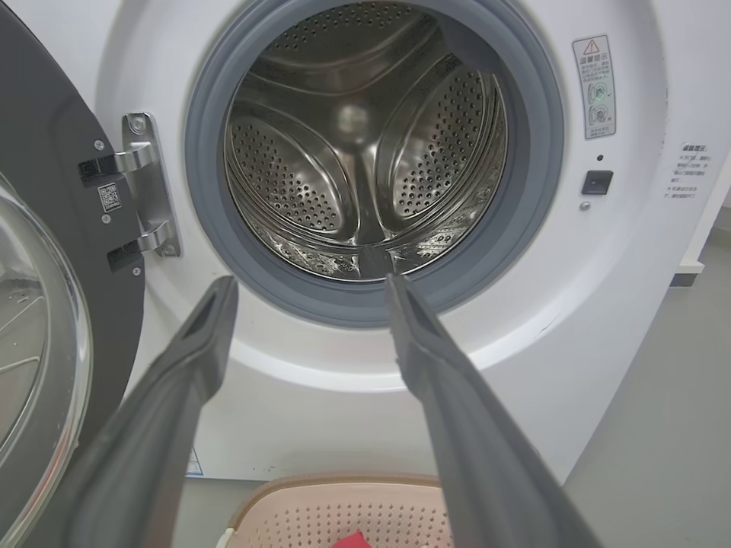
what depth is point (x=598, y=270) at
Give it in millimeters.
Maybe 392mm.

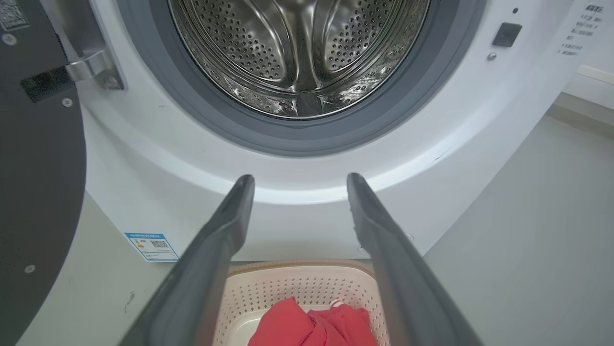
what depth is point (x=400, y=152) at
Give it in millimeters.
Maybe 334mm.

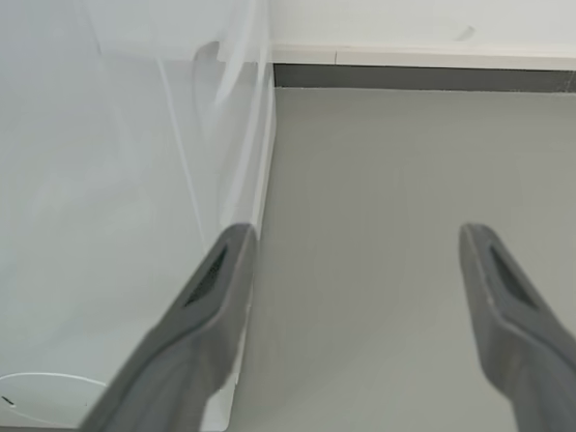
what depth is point (x=509, y=147) at
Give it in millimeters.
Maybe 744mm.

